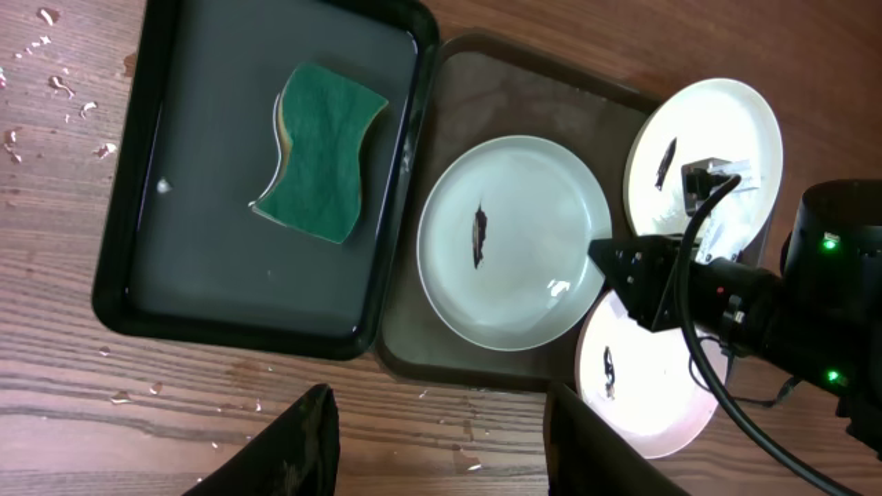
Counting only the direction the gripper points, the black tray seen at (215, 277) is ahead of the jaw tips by 219 millimeters.
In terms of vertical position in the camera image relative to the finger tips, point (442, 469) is further down.
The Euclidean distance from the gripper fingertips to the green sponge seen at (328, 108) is 272 millimeters.
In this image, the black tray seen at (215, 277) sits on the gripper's left.
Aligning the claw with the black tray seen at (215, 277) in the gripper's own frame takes 169 millimeters left and 94 millimeters down.
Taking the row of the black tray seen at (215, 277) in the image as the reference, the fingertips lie below it.
